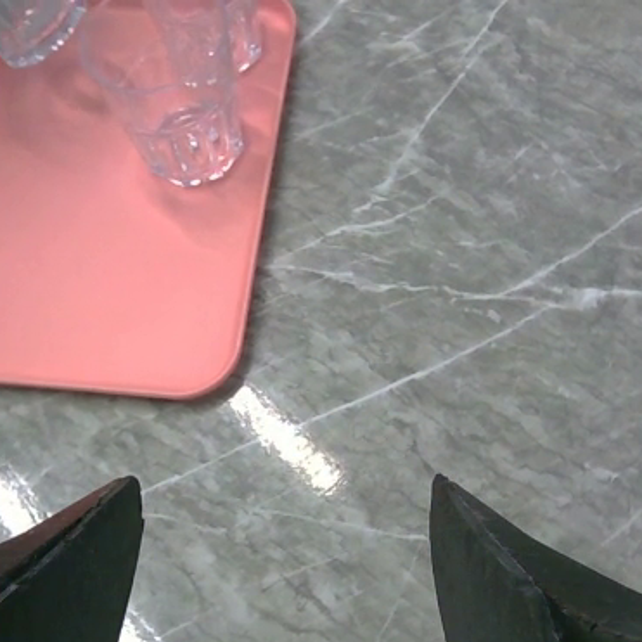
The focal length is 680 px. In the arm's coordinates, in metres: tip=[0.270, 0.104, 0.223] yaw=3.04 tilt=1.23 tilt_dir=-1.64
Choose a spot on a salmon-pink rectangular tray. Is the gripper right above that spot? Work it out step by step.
Salmon-pink rectangular tray: pixel (71, 272)
Going straight down, the gripper lands at: (342, 591)
Gap right in the image: about -0.166 m
Gap up in the image: about 0.195 m
Image right, in the arm's axes = (cos(yaw), sin(yaw)) = (cos(3.04), sin(3.04)) = (-0.995, 0.101)
Image up, in the arm's axes = (-sin(yaw), cos(yaw)) = (-0.101, -0.995)
Move = gap right * image right + gap up * image up = -0.166 * (-0.995, 0.101) + 0.195 * (-0.101, -0.995) = (0.145, -0.211) m
New position = tip + move = (0.270, 0.104) + (0.145, -0.211) = (0.415, -0.107) m
Length of the move = sqrt(0.145^2 + (-0.211)^2) = 0.256 m
Lined up (within 0.02 m)? 0.256 >= 0.02, so no
